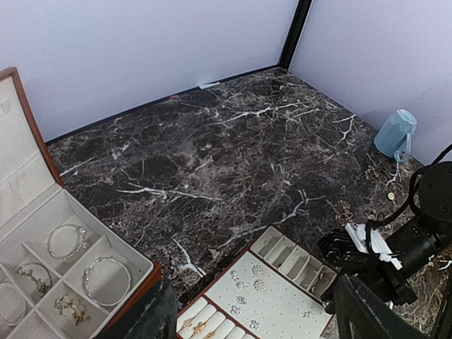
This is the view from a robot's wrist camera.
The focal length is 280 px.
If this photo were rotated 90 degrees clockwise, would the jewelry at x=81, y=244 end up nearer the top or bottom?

top

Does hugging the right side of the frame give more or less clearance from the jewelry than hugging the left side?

more

